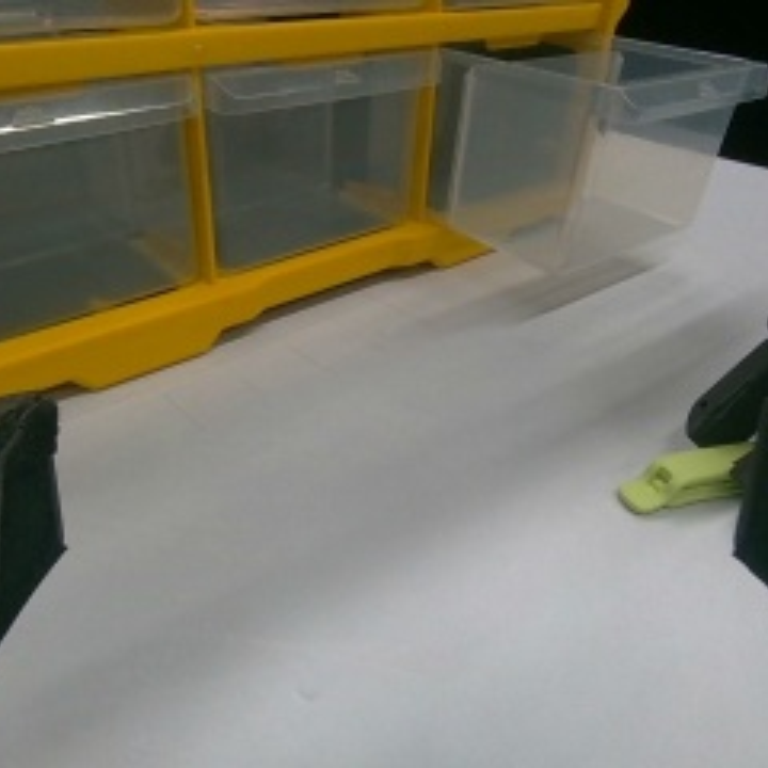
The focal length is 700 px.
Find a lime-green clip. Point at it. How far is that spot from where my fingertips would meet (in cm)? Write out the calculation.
Where the fingertips would meet: at (386, 430), depth ≈ 11.4 cm
Lime-green clip: at (686, 478), depth ≈ 21.3 cm
Forward = object depth - fingertip depth = 21.3 - 11.4 = 9.9 cm
Right of the fingertips ≈ 10.1 cm
Down from the fingertips ≈ 2.1 cm
Straight-line distance = √(forward² + right² + down²) = √(9.9² + 10.1² + 2.1²) = 14.3 cm
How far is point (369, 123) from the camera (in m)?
0.31
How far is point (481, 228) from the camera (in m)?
0.33
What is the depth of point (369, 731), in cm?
15.5
